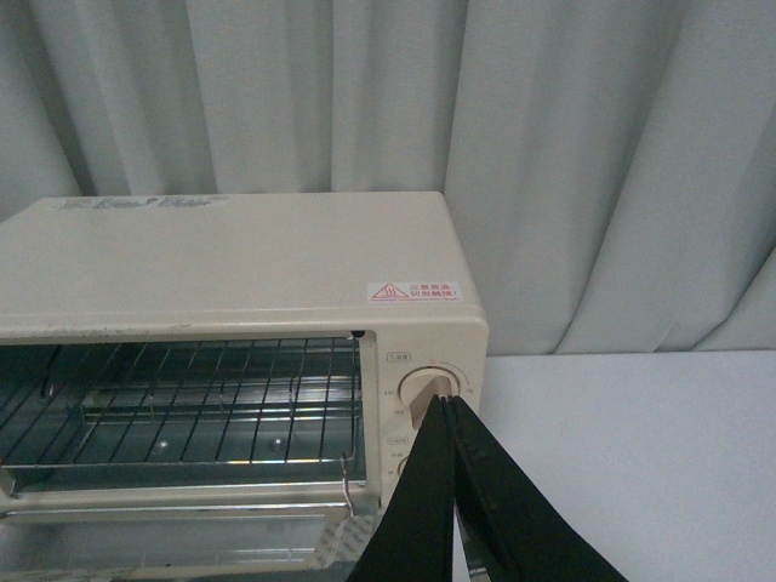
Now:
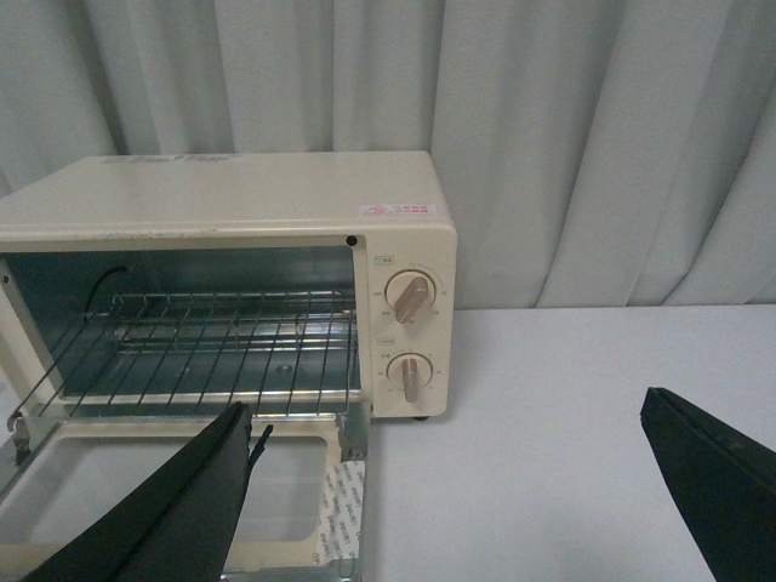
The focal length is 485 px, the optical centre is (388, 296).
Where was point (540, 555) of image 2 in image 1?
out of view
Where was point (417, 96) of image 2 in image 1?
[430, 129]
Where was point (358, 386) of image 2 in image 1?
[363, 477]
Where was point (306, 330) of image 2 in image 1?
[298, 397]
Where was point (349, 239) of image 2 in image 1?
[356, 332]
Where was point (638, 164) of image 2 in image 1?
[683, 209]
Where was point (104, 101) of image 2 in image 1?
[64, 131]
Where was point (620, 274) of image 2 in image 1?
[651, 322]
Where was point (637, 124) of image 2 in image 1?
[686, 165]
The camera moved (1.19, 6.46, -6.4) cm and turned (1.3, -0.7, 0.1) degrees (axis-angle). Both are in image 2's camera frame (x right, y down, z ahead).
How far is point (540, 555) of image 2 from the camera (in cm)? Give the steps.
In image 1: out of view, so can't triangulate
Estimated depth ≈ 34.0 cm
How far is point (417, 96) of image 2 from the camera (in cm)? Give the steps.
In image 1: (430, 129)
Lens distortion: small
With the camera's turn undone = (430, 129) rotated by (-1.3, 0.7, -0.1) degrees = (435, 141)
Shift in y = 141 - 96 = 45 px
Pixels from centre = 141 - 296 = -155 px
Depth = (focal length × move down - pixels from centre × move ahead) / shift = (485 × 6.46 - (-155) × (-6.4)) / 45 = (3133.1 - 992) / 45 = 2141.1 / 45 = 47.6 cm
